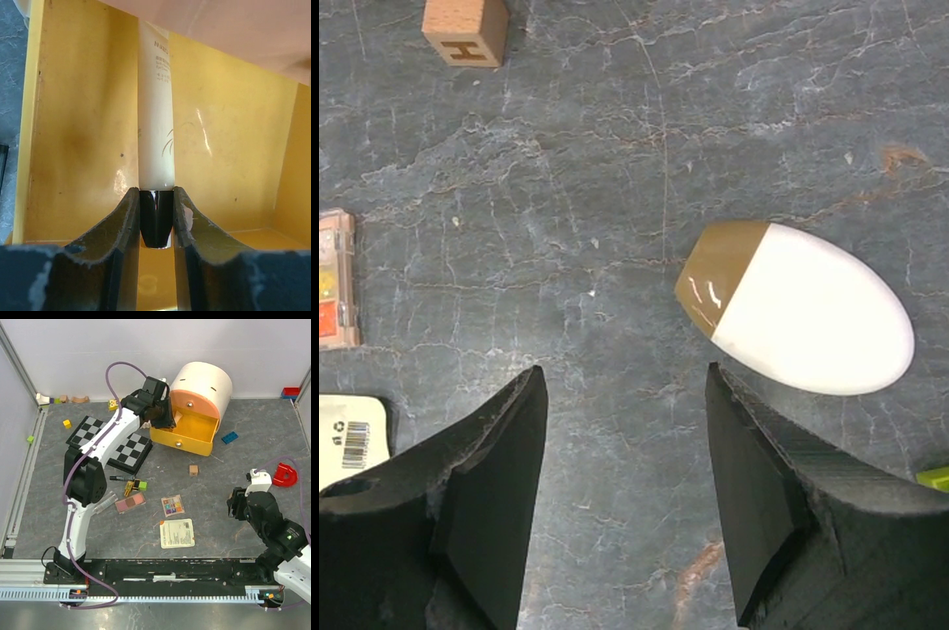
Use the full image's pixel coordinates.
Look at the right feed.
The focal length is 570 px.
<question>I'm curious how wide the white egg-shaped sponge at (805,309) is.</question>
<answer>6.0 cm.</answer>
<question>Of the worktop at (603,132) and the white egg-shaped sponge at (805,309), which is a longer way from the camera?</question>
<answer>The worktop.</answer>
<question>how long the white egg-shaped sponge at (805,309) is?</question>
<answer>10.0 cm.</answer>
